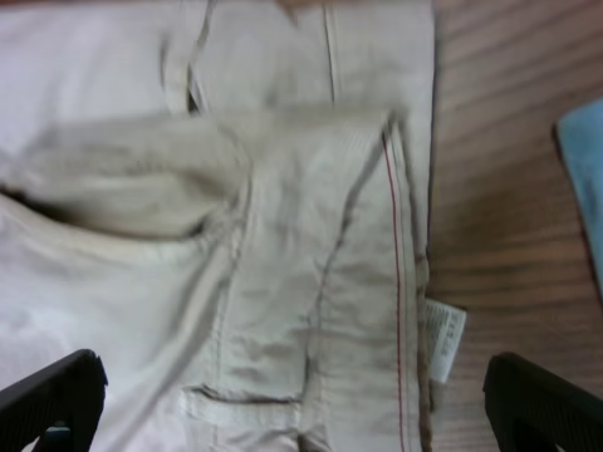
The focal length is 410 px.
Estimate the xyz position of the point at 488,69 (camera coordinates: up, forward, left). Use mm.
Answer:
(64, 168, -77)

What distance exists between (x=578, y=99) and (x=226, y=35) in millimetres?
158

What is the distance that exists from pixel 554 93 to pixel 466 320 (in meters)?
0.102

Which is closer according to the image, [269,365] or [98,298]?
[269,365]

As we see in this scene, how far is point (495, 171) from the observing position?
17.3 centimetres

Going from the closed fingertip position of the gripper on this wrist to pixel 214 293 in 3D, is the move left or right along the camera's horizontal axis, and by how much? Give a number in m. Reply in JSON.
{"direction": "left", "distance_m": 0.047}

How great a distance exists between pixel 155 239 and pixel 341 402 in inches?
5.36

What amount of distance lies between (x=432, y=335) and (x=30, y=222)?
0.836 feet

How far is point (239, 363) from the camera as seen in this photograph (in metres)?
0.227

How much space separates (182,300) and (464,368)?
0.153 m

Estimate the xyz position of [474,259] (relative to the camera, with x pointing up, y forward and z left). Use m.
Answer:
(-0.015, 0.182, -0.077)

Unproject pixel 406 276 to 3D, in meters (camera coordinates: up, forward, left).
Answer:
(-0.023, 0.189, -0.048)

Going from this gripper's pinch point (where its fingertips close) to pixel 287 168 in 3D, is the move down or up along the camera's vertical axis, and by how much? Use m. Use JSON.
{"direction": "up", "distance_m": 0.062}

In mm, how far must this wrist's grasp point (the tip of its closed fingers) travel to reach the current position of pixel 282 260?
115

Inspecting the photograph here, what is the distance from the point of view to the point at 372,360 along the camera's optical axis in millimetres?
202

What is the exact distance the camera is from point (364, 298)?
0.649 ft

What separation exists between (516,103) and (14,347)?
35.5 cm

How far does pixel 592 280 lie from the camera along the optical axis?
0.168 meters

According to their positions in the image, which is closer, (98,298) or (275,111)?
(275,111)

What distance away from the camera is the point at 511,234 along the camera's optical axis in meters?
0.175

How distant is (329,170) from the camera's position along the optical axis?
18.9 cm

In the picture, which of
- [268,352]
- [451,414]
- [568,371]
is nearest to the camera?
[568,371]

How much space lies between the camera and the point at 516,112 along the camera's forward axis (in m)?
0.167

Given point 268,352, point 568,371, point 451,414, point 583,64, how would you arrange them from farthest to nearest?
point 268,352
point 451,414
point 568,371
point 583,64

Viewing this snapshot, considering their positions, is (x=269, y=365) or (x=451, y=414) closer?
(x=451, y=414)

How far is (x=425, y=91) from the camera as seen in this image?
6.95 inches

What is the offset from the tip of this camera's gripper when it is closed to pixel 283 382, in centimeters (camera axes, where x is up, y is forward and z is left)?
(-5.1, 12.6, 0.8)
